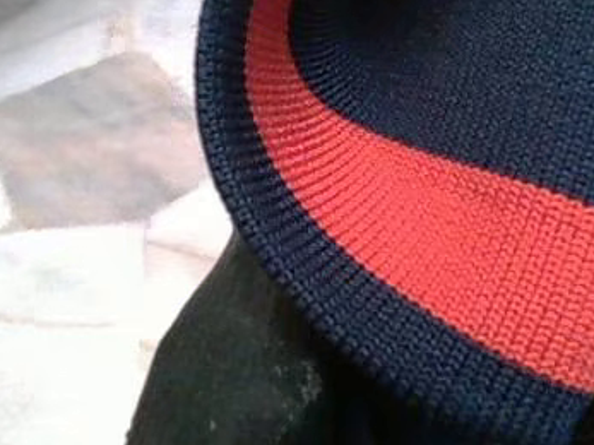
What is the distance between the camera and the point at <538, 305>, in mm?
55 mm
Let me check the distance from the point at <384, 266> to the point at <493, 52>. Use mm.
22 mm
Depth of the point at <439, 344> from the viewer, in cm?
5.7 cm
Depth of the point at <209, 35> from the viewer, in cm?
6.0 cm
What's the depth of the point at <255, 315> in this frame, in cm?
6.2 cm
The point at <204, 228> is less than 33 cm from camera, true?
no
